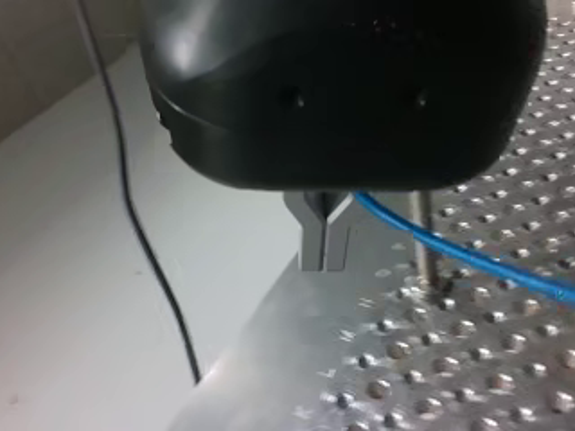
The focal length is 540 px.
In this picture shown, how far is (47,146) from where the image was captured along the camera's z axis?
213.6 centimetres

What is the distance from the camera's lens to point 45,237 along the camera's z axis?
1.64m

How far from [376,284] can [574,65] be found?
22.5 cm

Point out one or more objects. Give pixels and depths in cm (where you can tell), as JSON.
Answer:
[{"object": "blue cable", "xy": [509, 273]}, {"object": "thin post", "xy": [426, 266], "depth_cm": 23.8}]

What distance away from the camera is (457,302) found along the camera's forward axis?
9.36 inches

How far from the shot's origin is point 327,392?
0.713 ft

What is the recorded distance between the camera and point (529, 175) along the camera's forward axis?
291 millimetres

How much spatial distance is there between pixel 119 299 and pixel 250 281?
342 millimetres

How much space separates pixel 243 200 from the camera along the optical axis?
1.52 m

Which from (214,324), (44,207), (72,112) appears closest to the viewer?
(214,324)

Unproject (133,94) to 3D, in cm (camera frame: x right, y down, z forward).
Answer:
(-65.0, -51.2, 232.5)

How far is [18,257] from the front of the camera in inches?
62.36

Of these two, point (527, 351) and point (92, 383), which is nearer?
point (527, 351)

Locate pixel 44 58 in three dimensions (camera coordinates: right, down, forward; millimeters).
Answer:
(-1048, -676, 2373)

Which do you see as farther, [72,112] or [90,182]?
[72,112]

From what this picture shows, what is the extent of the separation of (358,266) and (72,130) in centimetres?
215.7

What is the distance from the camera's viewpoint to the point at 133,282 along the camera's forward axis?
1373mm

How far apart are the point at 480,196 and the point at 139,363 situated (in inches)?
39.82
